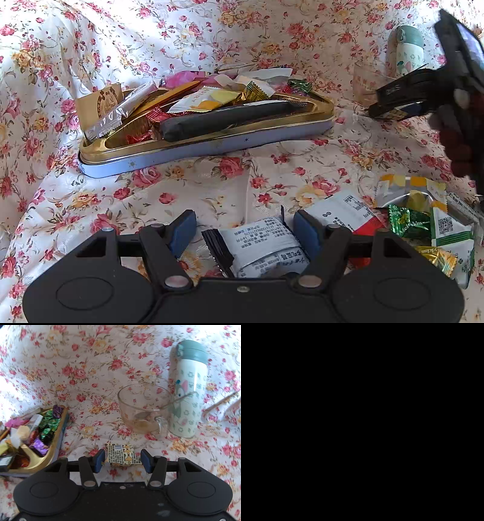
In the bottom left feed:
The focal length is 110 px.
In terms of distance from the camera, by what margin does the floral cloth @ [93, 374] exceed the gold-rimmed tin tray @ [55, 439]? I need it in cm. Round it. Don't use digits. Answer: six centimetres
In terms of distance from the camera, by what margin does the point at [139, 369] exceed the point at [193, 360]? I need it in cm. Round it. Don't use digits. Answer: eight centimetres
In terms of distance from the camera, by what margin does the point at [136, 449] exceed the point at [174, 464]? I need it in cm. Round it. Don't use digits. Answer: eleven centimetres
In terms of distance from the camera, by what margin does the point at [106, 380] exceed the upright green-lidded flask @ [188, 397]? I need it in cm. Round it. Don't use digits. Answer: seven centimetres
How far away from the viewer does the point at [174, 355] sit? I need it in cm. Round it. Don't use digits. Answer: nineteen centimetres
